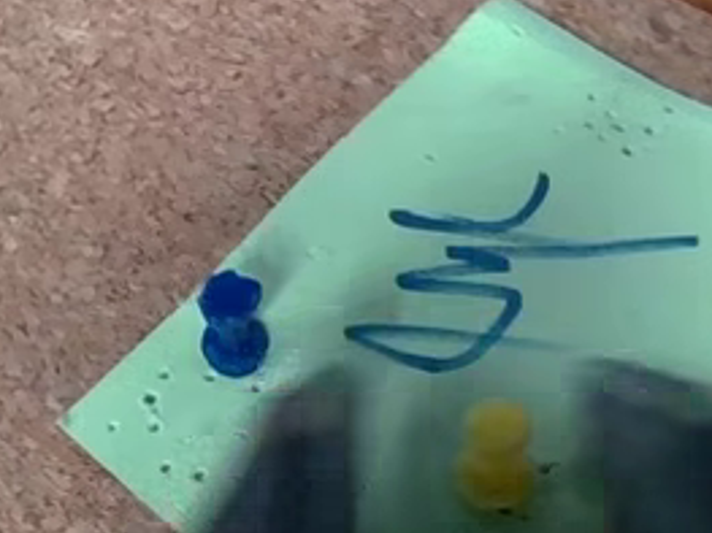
Of pixel 656,366 and pixel 17,28, the camera is farther from pixel 17,28.
The depth at pixel 60,142 is 134 mm.
Pixel 71,450 has a depth from the camera of 112 mm.
Checking pixel 605,106 against pixel 101,458, the one with less depth is pixel 101,458.
